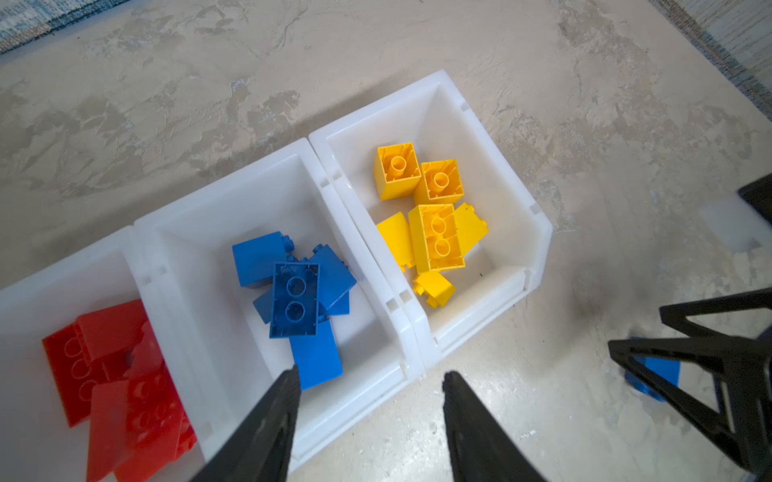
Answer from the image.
Of the small blue brick at <315, 350> or the yellow lego at <432, 223>, which one would someone be wrong to call the one on the left in this photo? Format: JSON
=> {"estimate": "the yellow lego"}
If the yellow lego at <432, 223> had been mistakenly moved to exactly where the small blue brick at <315, 350> is, which way would it need to go back in the image, left or right? Format: JSON
=> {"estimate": "right"}
